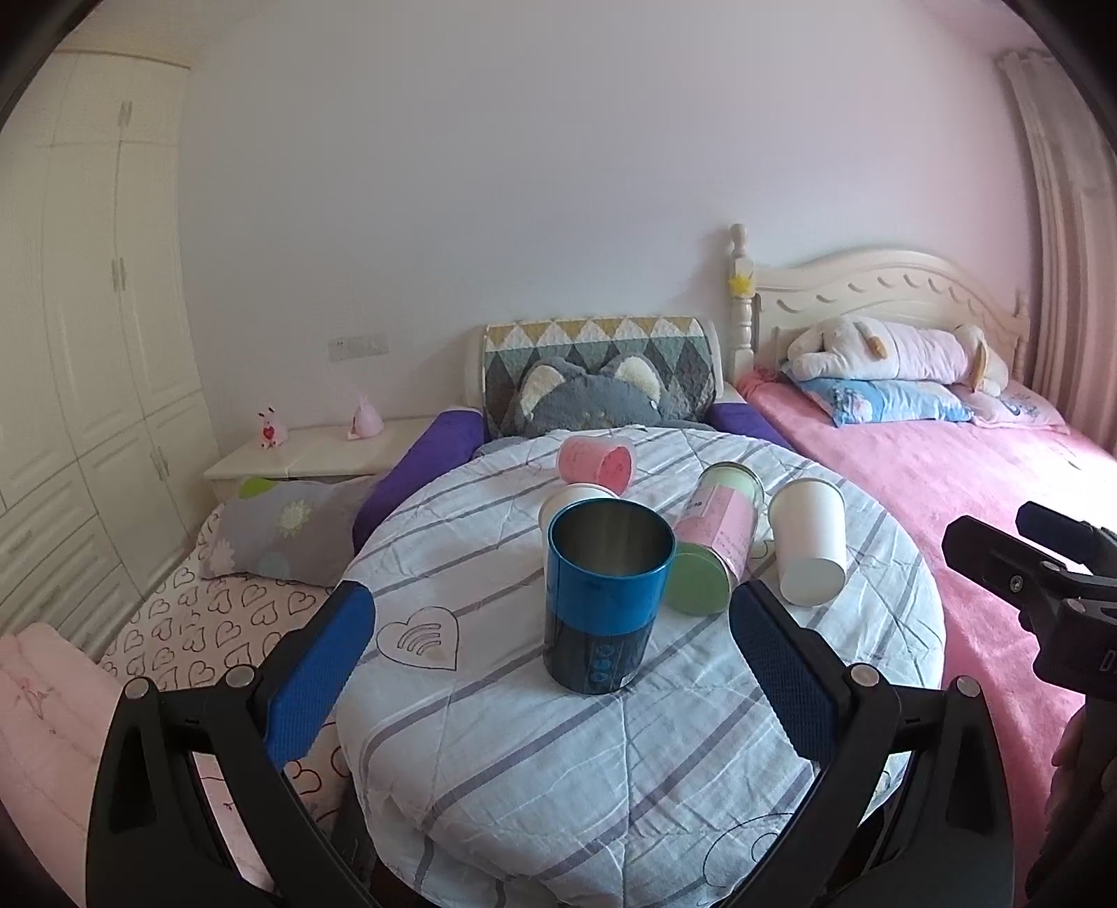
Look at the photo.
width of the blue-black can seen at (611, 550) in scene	5.7 cm
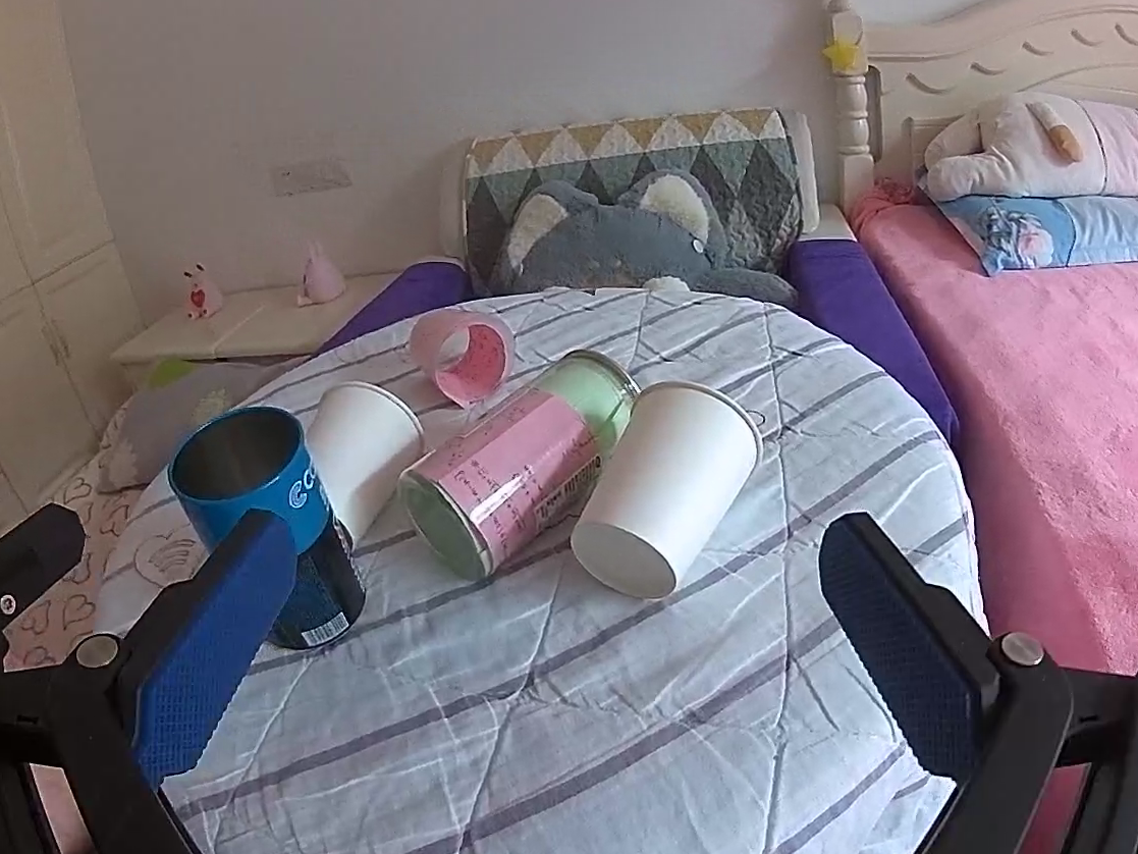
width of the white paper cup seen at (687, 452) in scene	5.6 cm
